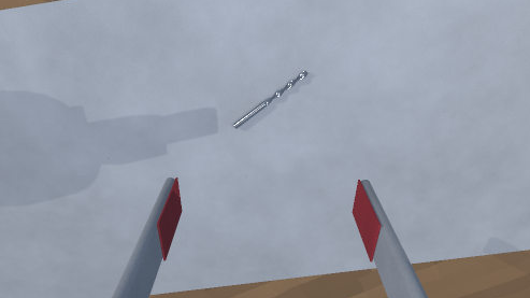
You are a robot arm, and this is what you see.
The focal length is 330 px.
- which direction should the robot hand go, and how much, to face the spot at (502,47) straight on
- Just 0.17 metres right and 0.04 metres up.
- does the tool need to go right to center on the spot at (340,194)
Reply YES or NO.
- YES
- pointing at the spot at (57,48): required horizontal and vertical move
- The move is 0.14 metres left and 0.04 metres up.
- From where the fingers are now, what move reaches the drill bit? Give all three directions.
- Head 0.00 metres right, 0.00 metres up and 0.12 metres forward.
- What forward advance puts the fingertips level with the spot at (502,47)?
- Approx. 0.12 metres.
